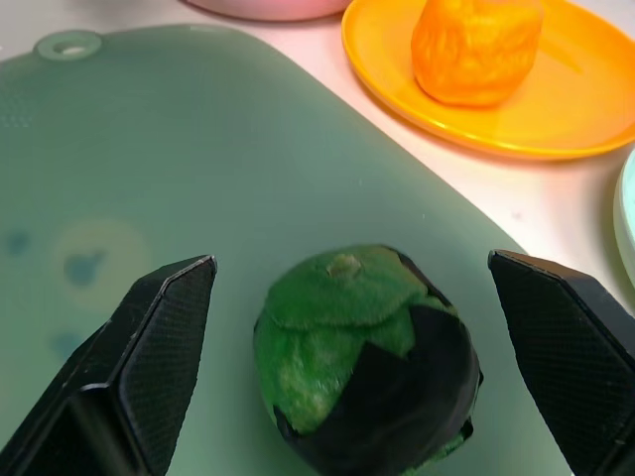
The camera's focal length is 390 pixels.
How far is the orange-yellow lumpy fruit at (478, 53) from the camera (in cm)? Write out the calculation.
Physical span: about 7.0 cm
Edge pixels: (412, 53), (536, 53)
Span in pixels = 536 - 412 = 124 px
Depth = focal length * physical span / span in pixels = 390 * 7.0 / 124 = 22.0 cm
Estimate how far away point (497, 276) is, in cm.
9.7
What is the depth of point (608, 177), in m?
0.21
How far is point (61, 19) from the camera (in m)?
0.26
